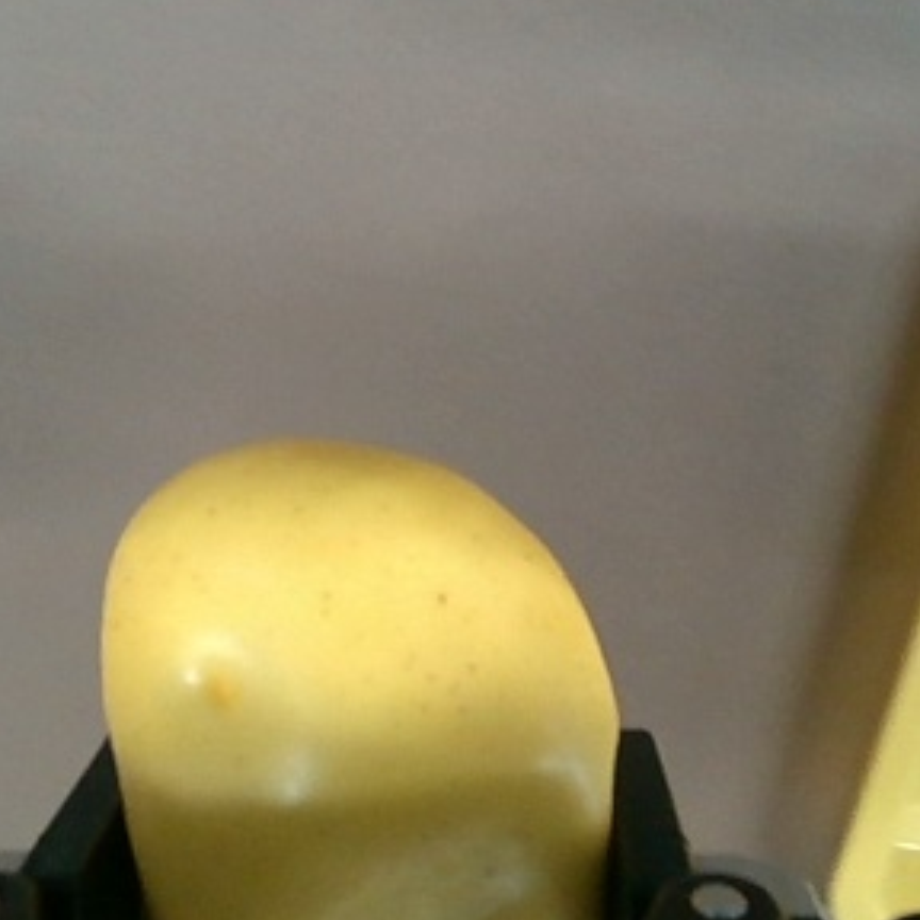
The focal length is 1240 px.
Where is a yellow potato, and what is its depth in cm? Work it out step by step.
Position in the image: (365, 713)
Opposite edges: (126, 785), (608, 785)
Apparent size = 608 - 126 = 482 px
Actual size ~ 4.9 cm
Distance = focal length * actual size / apparent size = 1240 * 4.9 / 482 = 12.6 cm
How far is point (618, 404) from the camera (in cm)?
32.5
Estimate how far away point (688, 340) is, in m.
0.318
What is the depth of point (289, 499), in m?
0.129
